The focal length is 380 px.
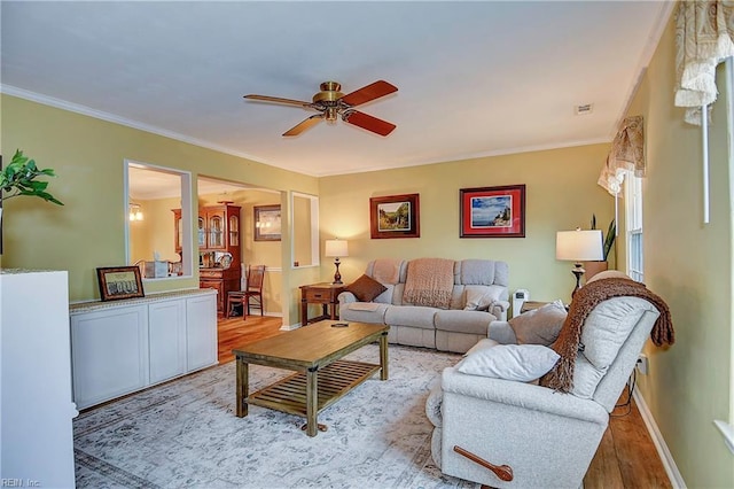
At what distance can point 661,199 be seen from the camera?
7.47ft

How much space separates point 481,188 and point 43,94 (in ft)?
15.2

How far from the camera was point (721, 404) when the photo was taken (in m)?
1.46

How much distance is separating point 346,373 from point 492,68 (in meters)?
2.71

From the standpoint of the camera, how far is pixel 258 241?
711 cm

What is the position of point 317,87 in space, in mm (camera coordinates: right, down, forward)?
(-385, -1207, 2914)

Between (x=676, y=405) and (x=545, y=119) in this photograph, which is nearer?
(x=676, y=405)

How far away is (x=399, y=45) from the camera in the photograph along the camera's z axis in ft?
7.57

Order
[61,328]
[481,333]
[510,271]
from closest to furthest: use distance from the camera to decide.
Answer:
[61,328]
[481,333]
[510,271]

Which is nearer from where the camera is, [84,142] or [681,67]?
[681,67]

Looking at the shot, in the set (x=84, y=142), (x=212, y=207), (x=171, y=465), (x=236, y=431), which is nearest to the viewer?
(x=171, y=465)

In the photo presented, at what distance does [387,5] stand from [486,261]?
3.60 metres

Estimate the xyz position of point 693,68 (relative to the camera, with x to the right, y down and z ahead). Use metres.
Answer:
(1.20, -0.65, 1.39)

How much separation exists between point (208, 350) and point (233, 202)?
3.79 m

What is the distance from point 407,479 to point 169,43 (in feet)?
9.33

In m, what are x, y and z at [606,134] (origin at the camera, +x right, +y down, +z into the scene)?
(2.72, -1.25, 4.30)

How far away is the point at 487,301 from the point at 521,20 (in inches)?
124

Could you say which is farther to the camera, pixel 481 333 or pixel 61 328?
pixel 481 333

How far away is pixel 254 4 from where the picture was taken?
6.19 ft

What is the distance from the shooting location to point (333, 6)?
1918 millimetres

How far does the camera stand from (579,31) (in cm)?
220

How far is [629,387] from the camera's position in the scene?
3158 millimetres

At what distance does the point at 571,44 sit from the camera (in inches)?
91.9
